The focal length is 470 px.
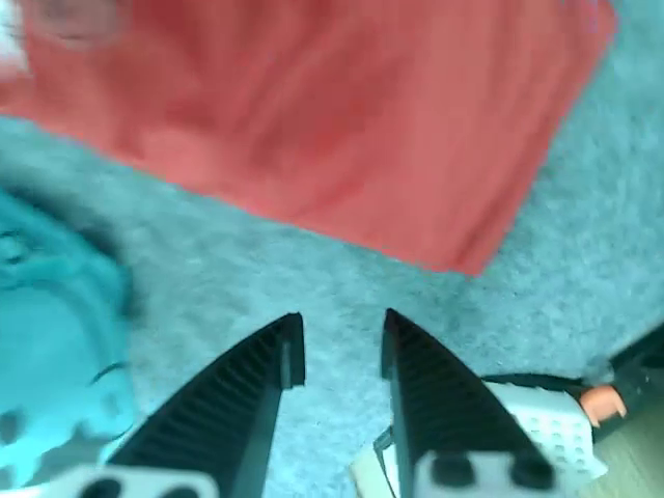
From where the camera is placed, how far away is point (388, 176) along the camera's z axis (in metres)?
0.170

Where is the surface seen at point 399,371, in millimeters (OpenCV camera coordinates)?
(16, 27, 106)

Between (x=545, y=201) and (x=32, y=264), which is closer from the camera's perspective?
(x=32, y=264)

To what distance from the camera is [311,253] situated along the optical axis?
0.195 metres

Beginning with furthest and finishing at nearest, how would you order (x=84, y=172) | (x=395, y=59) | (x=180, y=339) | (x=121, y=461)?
(x=180, y=339), (x=84, y=172), (x=395, y=59), (x=121, y=461)

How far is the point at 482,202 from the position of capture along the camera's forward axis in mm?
182

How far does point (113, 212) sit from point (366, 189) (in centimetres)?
9.9

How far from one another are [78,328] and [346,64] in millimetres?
127

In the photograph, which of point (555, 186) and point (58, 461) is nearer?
point (58, 461)

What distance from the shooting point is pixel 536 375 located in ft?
0.749

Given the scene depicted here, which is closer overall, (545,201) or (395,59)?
(395,59)

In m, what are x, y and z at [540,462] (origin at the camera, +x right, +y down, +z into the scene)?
(0.034, 0.035, 0.077)

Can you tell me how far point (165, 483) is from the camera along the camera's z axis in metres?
0.072

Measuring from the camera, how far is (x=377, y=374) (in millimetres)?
222

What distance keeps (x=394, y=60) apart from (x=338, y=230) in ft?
0.209

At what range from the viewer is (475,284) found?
0.205 meters

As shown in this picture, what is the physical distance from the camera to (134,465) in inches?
3.13

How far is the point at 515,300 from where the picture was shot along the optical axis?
210mm

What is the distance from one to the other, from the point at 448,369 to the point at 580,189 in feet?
0.399

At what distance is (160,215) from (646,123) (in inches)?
7.50

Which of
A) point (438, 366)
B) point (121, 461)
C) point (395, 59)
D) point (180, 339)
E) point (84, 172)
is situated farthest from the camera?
point (180, 339)

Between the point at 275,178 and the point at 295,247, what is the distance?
3.8 cm

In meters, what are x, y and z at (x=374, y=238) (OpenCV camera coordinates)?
(0.017, -0.005, 0.184)
